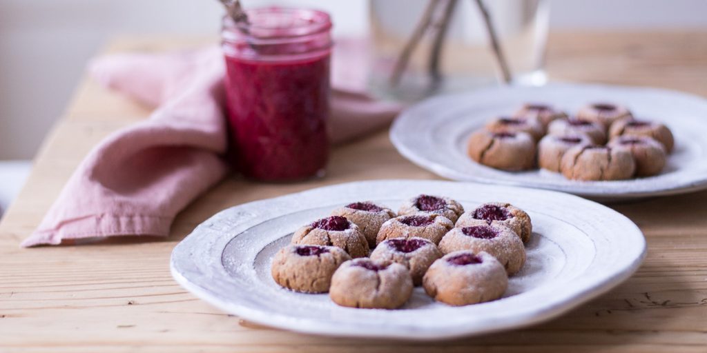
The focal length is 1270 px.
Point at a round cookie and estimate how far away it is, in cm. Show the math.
Location: (466, 278)
Edge pixels: (422, 281), (507, 276)
Apparent span = √((507 - 422)² + (281 - 276)²) = 85 px
Real span ≈ 4.2 cm
Distance = focal length · real span / apparent span = 1270 · 4.2 / 85 = 62.8 cm
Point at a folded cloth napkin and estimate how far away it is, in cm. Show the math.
Location: (179, 142)
Edge pixels: (21, 243), (363, 57)
Apparent span = √((363 - 21)² + (243 - 57)²) = 389 px
Real span ≈ 25.6 cm
Distance = focal length · real span / apparent span = 1270 · 25.6 / 389 = 83.6 cm
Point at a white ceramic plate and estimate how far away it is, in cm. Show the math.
Location: (531, 296)
Edge pixels: (171, 268), (641, 258)
Apparent span = √((641 - 171)² + (268 - 258)²) = 470 px
Real span ≈ 24.4 cm
Distance = focal length · real span / apparent span = 1270 · 24.4 / 470 = 65.9 cm
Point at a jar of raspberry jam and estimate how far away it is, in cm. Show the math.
Location: (277, 92)
Edge pixels: (277, 7), (279, 179)
Apparent span = √((279 - 277)² + (179 - 7)²) = 172 px
Real span ≈ 11.1 cm
Distance = focal length · real span / apparent span = 1270 · 11.1 / 172 = 82.0 cm
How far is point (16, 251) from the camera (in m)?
0.739
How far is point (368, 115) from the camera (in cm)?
94.4
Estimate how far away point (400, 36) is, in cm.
99.8
